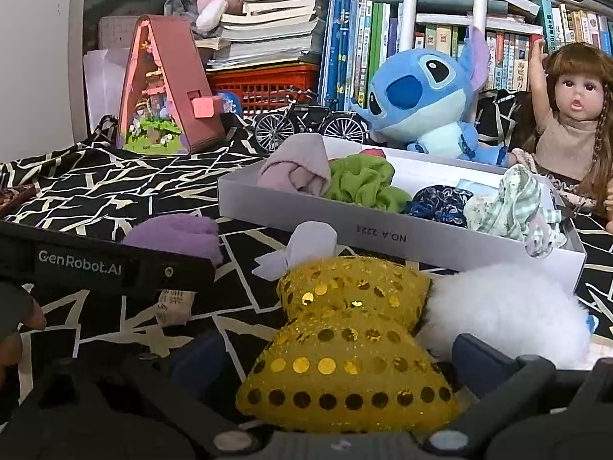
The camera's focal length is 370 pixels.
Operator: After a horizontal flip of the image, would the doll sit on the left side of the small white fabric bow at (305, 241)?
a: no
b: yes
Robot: b
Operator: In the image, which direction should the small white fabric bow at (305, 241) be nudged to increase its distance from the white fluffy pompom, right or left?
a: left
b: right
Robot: a
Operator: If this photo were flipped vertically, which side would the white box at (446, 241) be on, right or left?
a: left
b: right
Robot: b
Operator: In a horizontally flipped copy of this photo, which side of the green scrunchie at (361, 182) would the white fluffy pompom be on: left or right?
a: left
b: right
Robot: a
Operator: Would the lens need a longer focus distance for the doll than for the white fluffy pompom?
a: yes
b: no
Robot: a
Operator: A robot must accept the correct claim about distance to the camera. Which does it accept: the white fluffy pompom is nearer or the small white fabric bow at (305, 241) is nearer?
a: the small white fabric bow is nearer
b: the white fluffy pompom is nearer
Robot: b
